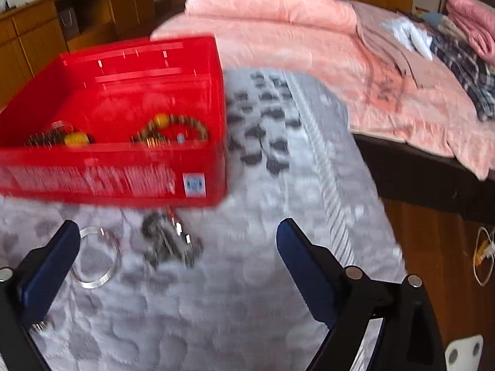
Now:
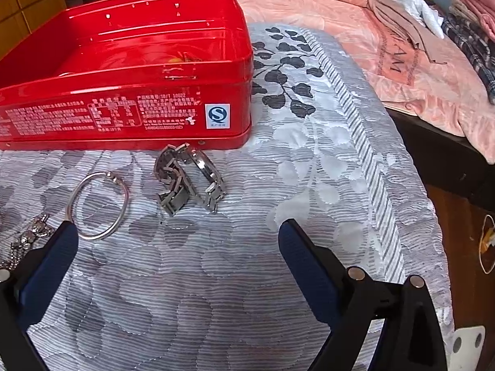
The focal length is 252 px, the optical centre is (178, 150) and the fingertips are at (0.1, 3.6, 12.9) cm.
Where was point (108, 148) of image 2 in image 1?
[100, 203]
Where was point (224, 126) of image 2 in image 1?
[200, 192]
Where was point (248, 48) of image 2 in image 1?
[221, 124]
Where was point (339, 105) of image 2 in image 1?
[313, 159]
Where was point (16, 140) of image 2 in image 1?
[17, 190]
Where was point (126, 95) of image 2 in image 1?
[115, 164]
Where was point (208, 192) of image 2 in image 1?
[184, 253]
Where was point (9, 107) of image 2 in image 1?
[11, 164]
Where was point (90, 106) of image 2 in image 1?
[84, 171]
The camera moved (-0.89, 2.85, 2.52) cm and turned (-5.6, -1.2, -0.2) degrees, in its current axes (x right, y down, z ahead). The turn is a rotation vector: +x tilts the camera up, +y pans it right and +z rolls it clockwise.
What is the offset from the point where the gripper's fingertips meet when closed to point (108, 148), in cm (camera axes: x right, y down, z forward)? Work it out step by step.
Same point in image 1: (100, 203)
Lens distortion: too large to triangulate
Depth by eye ≈ 18.8 cm
Right of the camera ≈ -5.4 cm
Down from the camera ≈ -0.2 cm
From the fingertips = (right, down, depth) - fingertips = (-5.4, -0.2, 18.8) - (0.1, 3.6, 12.9) = (-5.5, -3.8, 5.9) cm
Would closing now pinch that exact spot? no
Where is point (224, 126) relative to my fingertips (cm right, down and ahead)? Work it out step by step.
Same point in image 1: (200, 192)
Lens distortion: small
With the camera's turn undone = (200, 192) rotated by (5.6, 1.2, 0.2) degrees = (205, 167)
Parallax in y = 167 - 126 = 41 px
Pixels from centre = 167 - 150 = 17 px
Depth = (focal length · move down - pixels from centre · move ahead) / parallax = (252 · 2.85 - 17 · 2.52) / 41 = (718.2 - 42.84) / 41 = 675.36 / 41 = 16.5 cm
Right of the camera = (x - centre x) · depth / focal length = (224 - 178) · 16.5 / 252 = 3.0 cm
Down from the camera = (y - centre y) · depth / focal length = (126 - 150) · 16.5 / 252 = -1.6 cm
From the fingertips = (right, down, depth) - fingertips = (3.0, -1.6, 16.5) - (0.1, 3.6, 12.9) = (2.9, -5.2, 3.6) cm
Would closing now pinch that exact spot? no
